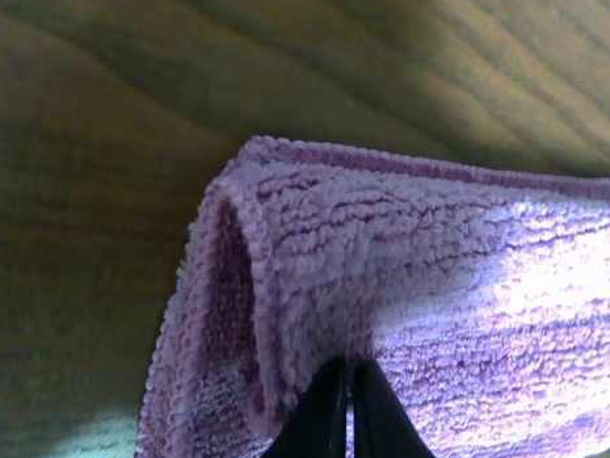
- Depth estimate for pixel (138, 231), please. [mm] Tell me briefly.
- About 82 millimeters.
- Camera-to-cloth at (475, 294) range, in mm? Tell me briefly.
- It's 112 millimeters away.
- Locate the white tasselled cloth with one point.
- I don't see a white tasselled cloth.
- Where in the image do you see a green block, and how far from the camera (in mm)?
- I can't see the green block here.
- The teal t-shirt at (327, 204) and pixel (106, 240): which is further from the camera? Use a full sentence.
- I'd need a view that shows the teal t-shirt, and this one doesn't.
